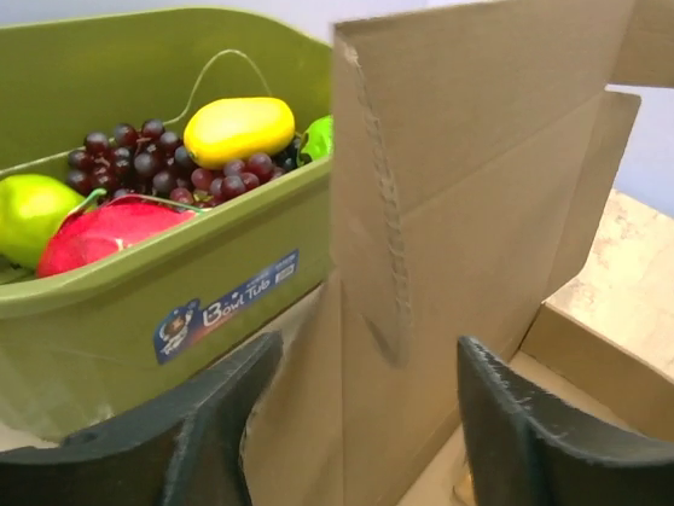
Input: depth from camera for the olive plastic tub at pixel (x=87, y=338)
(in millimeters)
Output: About 229 mm
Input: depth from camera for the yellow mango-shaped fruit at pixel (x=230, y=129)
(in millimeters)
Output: About 413 mm
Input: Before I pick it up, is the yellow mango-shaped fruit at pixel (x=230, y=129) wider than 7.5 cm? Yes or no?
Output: No
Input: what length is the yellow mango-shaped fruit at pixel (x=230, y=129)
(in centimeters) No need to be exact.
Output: About 11 cm
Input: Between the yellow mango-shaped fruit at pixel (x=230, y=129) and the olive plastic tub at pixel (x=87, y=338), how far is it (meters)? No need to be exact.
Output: About 0.24 m
